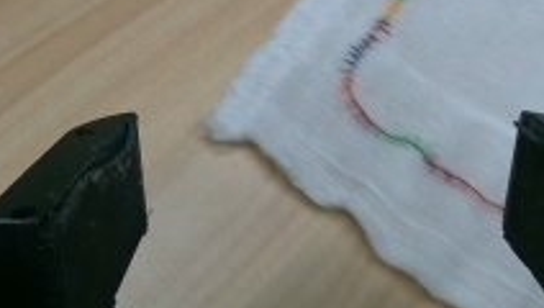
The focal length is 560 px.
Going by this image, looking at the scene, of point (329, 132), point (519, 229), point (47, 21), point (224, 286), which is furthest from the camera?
point (47, 21)

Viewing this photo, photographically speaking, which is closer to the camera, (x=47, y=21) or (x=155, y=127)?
(x=155, y=127)

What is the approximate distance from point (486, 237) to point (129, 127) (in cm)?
9.5

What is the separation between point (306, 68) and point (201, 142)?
40 mm

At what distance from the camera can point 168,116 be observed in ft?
0.536

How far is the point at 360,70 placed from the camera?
0.171 metres

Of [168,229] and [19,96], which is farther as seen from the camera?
[19,96]

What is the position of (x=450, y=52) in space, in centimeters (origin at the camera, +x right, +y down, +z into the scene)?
(5.6, -3.2, 17.4)

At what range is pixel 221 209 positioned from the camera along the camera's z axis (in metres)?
0.148

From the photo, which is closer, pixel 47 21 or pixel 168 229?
pixel 168 229

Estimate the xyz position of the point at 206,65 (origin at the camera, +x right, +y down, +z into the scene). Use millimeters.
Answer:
(-20, -27, 173)

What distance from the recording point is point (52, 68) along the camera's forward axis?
17.4 centimetres

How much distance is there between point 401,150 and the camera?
0.156m

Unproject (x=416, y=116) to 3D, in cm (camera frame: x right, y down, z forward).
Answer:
(4.2, -1.1, 16.2)

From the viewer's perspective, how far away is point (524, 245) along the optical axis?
0.273 ft

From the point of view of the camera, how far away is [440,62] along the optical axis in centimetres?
17.2

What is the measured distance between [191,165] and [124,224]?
0.059m

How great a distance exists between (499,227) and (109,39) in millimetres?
129

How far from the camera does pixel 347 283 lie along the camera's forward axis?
13.7 cm

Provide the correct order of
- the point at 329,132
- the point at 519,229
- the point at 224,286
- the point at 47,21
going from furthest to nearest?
the point at 47,21, the point at 329,132, the point at 224,286, the point at 519,229

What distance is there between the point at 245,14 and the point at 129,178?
100 millimetres

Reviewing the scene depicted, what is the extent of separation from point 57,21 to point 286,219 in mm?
102

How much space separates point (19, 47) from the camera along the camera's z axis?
17.8 cm
